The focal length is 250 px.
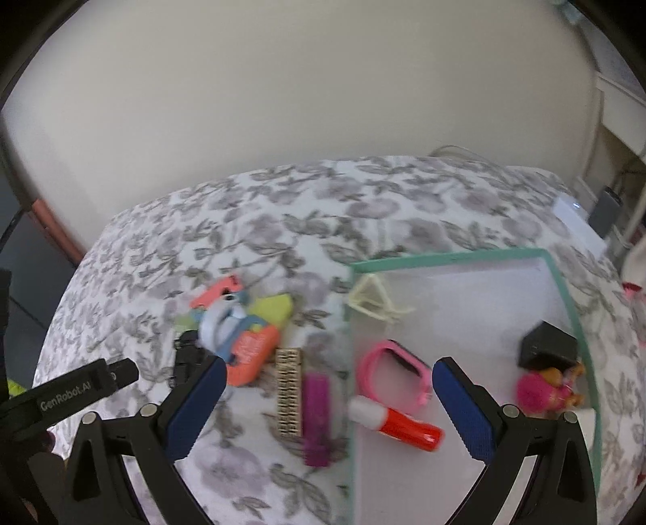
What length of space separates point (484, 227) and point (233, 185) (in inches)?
17.67

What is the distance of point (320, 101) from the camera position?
358 mm

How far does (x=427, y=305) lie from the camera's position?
8.89 inches

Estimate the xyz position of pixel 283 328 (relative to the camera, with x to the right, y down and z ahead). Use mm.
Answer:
(-45, 45, 247)

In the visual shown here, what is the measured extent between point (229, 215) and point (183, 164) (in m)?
0.279

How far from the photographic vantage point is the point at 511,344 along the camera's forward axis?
7.20 inches

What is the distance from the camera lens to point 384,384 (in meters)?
0.193

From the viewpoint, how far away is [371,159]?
40.3 centimetres

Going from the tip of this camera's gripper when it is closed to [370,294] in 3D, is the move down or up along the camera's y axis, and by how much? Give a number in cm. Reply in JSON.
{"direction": "up", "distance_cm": 2.9}

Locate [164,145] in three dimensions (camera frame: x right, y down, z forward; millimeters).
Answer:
(-404, -344, 443)

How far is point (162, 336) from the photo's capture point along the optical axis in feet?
0.885

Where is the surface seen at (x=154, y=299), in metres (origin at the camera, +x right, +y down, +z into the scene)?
(-0.261, 0.022, 0.308)

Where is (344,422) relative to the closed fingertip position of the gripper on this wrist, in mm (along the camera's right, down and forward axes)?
(13, 78, 56)

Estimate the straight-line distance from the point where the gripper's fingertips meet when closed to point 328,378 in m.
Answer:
0.093

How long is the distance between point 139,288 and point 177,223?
15.9 cm

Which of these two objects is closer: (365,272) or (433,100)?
(365,272)

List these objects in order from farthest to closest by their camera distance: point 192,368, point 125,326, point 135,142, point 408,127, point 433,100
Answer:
point 135,142 → point 408,127 → point 433,100 → point 125,326 → point 192,368

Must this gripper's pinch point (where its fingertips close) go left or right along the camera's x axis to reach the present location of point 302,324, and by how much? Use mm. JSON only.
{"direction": "left", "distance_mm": 26}

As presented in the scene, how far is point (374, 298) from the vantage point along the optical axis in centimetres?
19.4

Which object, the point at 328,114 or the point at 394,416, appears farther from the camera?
the point at 328,114

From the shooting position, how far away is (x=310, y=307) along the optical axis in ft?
0.837

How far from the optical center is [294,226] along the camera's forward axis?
32.8 cm

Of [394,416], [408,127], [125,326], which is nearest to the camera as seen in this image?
[394,416]

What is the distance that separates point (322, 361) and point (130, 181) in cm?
77.7

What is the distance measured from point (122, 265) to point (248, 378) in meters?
0.437

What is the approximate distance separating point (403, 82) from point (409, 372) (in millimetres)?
435

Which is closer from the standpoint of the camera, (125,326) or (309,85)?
(125,326)
